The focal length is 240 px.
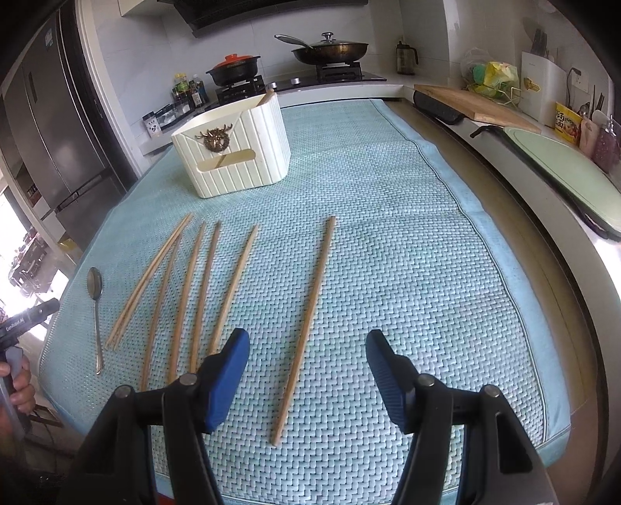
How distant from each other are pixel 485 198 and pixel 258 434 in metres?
0.378

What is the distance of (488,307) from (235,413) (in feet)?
0.764

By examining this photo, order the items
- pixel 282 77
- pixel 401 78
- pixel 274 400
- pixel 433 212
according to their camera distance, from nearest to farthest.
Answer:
pixel 274 400 → pixel 433 212 → pixel 401 78 → pixel 282 77

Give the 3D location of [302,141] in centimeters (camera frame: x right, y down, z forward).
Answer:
(-0.8, -26.4, 44.7)

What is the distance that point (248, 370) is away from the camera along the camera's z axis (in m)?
0.178

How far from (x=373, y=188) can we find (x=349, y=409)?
268mm

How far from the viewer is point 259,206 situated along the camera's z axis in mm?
306

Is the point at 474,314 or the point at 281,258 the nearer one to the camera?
the point at 474,314

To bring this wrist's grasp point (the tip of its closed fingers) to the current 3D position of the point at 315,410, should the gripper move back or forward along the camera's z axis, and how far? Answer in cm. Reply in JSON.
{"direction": "forward", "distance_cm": 2.0}

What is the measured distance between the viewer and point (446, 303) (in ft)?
0.598

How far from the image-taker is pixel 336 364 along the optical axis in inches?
6.68

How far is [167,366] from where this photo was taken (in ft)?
0.609

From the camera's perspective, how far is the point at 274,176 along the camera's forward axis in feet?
1.110

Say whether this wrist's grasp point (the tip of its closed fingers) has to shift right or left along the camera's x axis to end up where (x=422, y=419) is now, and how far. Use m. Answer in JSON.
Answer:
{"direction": "right", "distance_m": 0.034}

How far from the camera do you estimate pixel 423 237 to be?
0.230 metres

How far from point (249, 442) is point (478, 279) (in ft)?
0.803

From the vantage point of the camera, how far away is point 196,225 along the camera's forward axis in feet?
1.043

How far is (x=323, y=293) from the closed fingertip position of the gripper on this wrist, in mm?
86

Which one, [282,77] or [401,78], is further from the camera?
[282,77]

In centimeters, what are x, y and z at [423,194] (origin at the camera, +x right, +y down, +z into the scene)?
(15.3, -9.7, 27.7)

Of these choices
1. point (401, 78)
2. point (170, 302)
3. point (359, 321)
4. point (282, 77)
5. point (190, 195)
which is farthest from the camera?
point (282, 77)

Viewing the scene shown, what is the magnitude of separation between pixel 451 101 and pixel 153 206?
0.668 metres

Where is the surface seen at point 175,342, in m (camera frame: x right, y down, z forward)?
(-0.126, 0.071, 0.196)

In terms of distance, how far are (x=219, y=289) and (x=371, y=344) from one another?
18.2 centimetres

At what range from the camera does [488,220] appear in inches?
9.06

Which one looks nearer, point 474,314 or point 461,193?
point 474,314

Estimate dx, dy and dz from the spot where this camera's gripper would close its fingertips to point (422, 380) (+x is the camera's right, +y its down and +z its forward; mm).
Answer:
(40, 4, -58)
